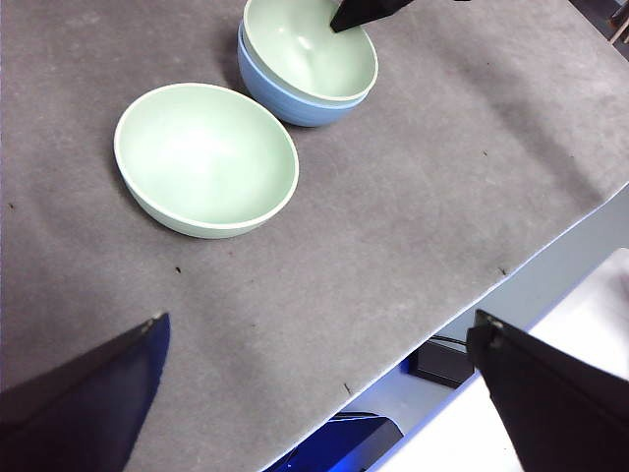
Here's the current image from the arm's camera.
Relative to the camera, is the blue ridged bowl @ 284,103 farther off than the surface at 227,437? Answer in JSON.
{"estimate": true}
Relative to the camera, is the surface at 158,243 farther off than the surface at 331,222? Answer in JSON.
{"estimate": false}
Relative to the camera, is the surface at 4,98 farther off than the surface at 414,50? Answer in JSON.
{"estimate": false}
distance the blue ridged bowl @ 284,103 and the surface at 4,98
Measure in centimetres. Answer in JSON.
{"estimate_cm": 22.8}
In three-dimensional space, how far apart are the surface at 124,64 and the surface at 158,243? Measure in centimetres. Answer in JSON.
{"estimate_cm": 19.2}
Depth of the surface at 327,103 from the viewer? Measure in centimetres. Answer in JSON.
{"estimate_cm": 40.1}
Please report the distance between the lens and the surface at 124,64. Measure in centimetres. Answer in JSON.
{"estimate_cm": 42.3}
